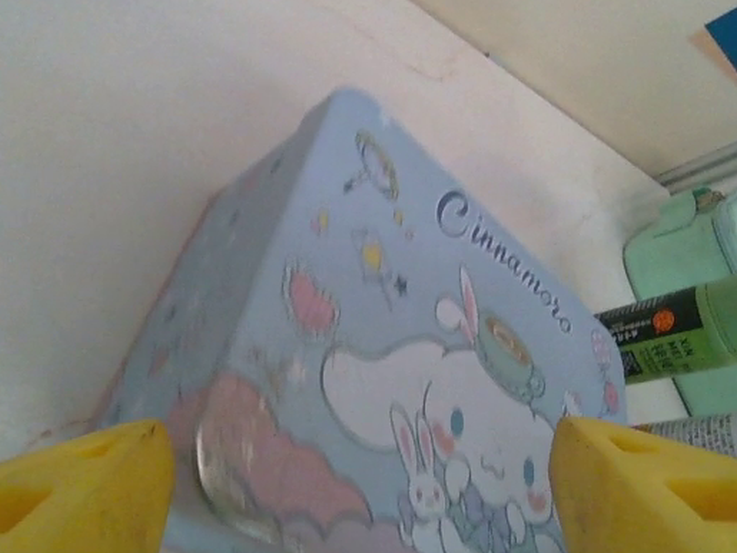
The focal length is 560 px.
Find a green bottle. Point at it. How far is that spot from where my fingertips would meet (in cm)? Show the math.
Where the fingertips would meet: at (362, 444), depth ≈ 9.3 cm
Green bottle: at (714, 324), depth ≈ 31.6 cm
Forward = object depth - fingertip depth = 31.6 - 9.3 = 22.3 cm
Right of the fingertips ≈ 20.4 cm
Down from the fingertips ≈ 1.5 cm
Distance = √(forward² + right² + down²) = √(22.3² + 20.4² + 1.5²) = 30.3 cm
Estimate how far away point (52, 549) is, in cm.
6.0
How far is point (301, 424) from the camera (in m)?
0.118
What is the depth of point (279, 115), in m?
0.264
